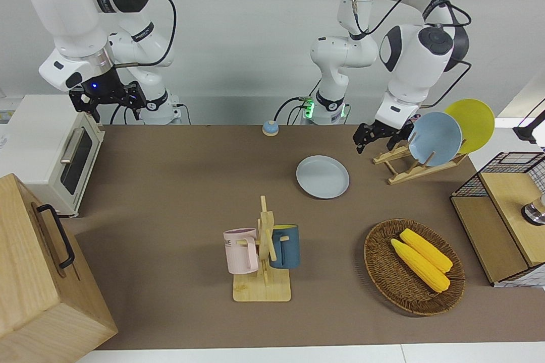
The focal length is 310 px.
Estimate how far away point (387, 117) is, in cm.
70.5
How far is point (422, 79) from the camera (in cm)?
64.8
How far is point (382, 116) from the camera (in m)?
0.711
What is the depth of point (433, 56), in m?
0.611
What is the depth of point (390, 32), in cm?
71.0
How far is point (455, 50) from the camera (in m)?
0.686
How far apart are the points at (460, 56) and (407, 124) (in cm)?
19.0
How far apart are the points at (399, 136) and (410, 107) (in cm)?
17.3
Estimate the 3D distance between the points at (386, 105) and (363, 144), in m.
0.156
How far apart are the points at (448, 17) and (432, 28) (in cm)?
15.0
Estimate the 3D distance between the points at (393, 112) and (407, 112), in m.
0.030
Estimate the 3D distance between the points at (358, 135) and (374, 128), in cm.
4.4
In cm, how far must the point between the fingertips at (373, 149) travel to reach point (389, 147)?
4.5
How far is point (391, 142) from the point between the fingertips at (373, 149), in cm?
5.2
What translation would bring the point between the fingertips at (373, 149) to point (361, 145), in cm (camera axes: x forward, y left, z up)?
-3.6, 4.9, 0.8
